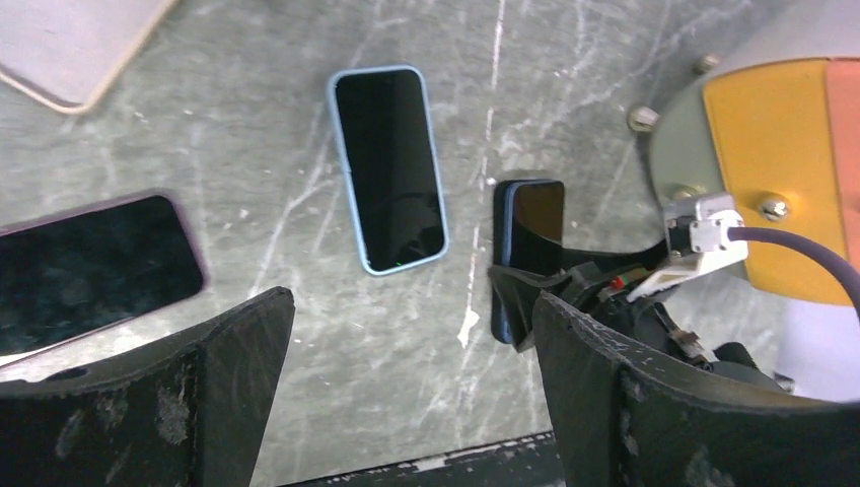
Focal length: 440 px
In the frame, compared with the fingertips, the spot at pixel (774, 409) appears lower.
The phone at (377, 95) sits 0.214 metres from the gripper's fingertips.
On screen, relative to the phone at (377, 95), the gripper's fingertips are lower.
